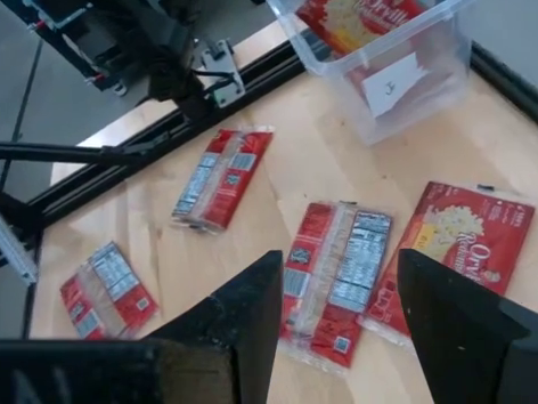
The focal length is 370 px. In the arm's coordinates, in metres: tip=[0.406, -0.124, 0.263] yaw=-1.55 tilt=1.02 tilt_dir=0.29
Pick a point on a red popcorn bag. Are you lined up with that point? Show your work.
Red popcorn bag: at (333, 263)
Going straight down, the gripper lands at: (440, 388)
Error right in the image ≈ -0.083 m
Error up in the image ≈ 0.122 m
Image right, in the arm's axes = (cos(yaw), sin(yaw)) = (cos(-1.55), sin(-1.55)) = (0.021, -1.000)
Image up, in the arm's axes = (-sin(yaw), cos(yaw)) = (1.000, 0.021)
Move = error right × image right + error up × image up = -0.083 × (0.021, -1.000) + 0.122 × (1.000, 0.021) = (0.120, 0.086) m
Goal = tip + move = (0.406, -0.124) + (0.120, 0.086) = (0.526, -0.038) m
Length of the move = √(0.120² + 0.086²) = 0.148 m
Lined up (within 0.02 m)? 0.148 ≥ 0.02, so no
